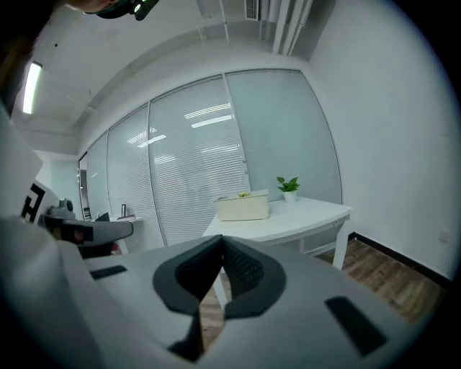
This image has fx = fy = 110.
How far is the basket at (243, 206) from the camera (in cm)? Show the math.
Real span ~ 31.7 cm
Edges: (216, 208), (268, 204)
Span in the image = sqrt((268 - 216)**2 + (208 - 204)**2) = 52 px
Distance from the camera = focal length * real span / span in the image = 110 * 31.7 / 52 = 67.1 cm
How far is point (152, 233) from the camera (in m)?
1.151
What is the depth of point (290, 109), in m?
0.966
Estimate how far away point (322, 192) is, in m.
0.937
